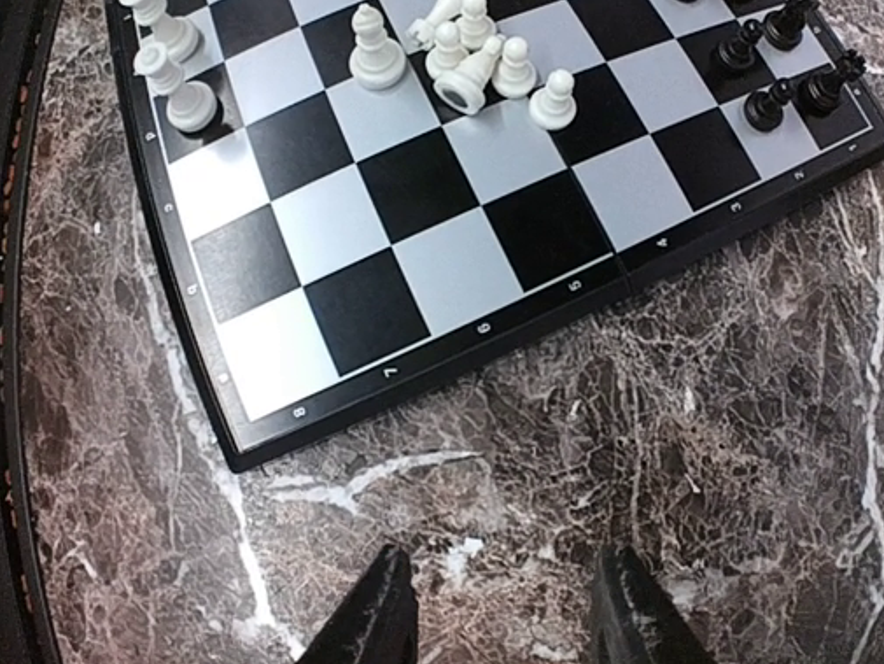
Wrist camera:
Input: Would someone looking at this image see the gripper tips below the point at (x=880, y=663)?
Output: No
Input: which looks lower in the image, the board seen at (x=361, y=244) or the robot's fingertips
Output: The robot's fingertips
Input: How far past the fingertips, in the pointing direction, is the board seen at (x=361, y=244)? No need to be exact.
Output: 11 cm
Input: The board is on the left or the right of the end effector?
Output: Left
